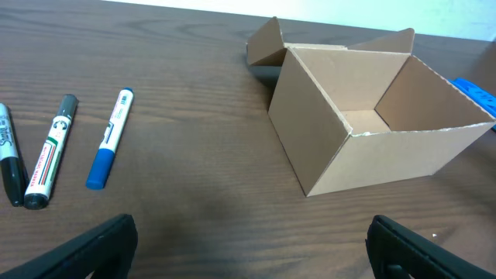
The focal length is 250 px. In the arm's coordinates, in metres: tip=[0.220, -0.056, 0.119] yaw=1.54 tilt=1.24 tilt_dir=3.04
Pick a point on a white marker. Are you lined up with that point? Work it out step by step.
White marker: at (104, 159)
Spot straight below the gripper: below the image
Gap right in the image ≈ -0.117 m
Gap up in the image ≈ 0.110 m
Image right, in the arm's axes = (cos(yaw), sin(yaw)) = (cos(1.54), sin(1.54)) = (0.031, 1.000)
Image up, in the arm's axes = (-sin(yaw), cos(yaw)) = (-1.000, 0.031)
Move = gap right × image right + gap up × image up = -0.117 × (0.031, 1.000) + 0.110 × (-1.000, 0.031) = (-0.114, -0.114) m
New position = tip + move = (0.220, -0.056) + (-0.114, -0.114) = (0.106, -0.170) m
Distance to move = √((-0.114)² + (-0.114)²) = 0.161 m
Lined up (within 0.02 m)? 0.161 ≥ 0.02, so no
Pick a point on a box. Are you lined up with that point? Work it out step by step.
Box: at (376, 121)
Spot straight below the gripper: below the image
Gap right in the image ≈ 0.224 m
Gap up in the image ≈ 0.250 m
Image right, in the arm's axes = (cos(yaw), sin(yaw)) = (cos(1.54), sin(1.54)) = (0.031, 1.000)
Image up, in the arm's axes = (-sin(yaw), cos(yaw)) = (-1.000, 0.031)
Move = gap right × image right + gap up × image up = 0.224 × (0.031, 1.000) + 0.250 × (-1.000, 0.031) = (-0.243, 0.232) m
New position = tip + move = (0.220, -0.056) + (-0.243, 0.232) = (-0.023, 0.176) m
Distance to move = √((-0.243)² + 0.232²) = 0.336 m
Lined up (within 0.02 m)? 0.336 ≥ 0.02, so no
